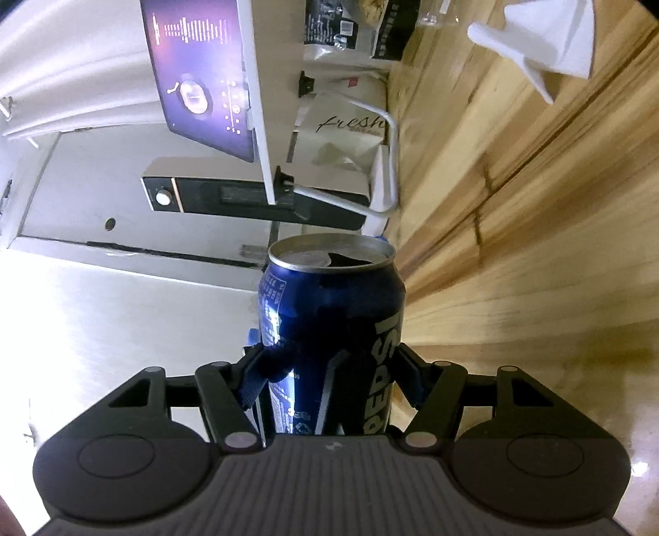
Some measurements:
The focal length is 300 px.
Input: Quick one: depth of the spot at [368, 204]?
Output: 59.5 centimetres.
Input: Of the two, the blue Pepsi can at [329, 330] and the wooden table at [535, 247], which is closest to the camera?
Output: The blue Pepsi can.
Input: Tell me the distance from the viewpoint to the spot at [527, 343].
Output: 14.4 centimetres.
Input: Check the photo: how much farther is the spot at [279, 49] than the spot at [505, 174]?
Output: 5.9 centimetres.
